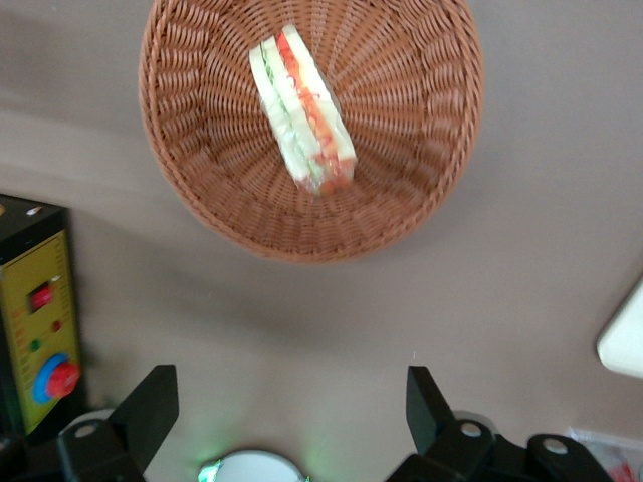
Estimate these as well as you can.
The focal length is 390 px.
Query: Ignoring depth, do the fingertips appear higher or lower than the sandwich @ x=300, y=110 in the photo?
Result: In the photo, the fingertips appear lower than the sandwich @ x=300, y=110.
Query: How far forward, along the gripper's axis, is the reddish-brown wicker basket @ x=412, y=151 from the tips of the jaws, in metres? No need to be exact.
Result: Estimated 0.25 metres.
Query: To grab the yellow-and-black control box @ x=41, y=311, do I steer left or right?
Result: The yellow-and-black control box @ x=41, y=311? left.
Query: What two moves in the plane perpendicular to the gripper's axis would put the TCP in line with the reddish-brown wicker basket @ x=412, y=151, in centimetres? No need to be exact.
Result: To center the reddish-brown wicker basket @ x=412, y=151 on the tool axis, the gripper moves 10 centimetres to the right and 11 centimetres up.
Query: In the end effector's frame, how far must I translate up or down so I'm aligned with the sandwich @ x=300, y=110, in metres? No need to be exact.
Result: In the gripper's frame, the vertical correction needed to align with the sandwich @ x=300, y=110 is 0.13 metres up.
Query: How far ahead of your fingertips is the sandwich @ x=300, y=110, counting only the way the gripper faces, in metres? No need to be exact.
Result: Looks like 0.16 metres.
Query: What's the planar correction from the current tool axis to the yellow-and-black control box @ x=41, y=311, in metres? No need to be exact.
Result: Shift 0.30 metres to the left and 0.06 metres down.
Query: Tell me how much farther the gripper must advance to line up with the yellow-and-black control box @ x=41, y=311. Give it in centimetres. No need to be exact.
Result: Roughly 26 centimetres ahead of the tips.
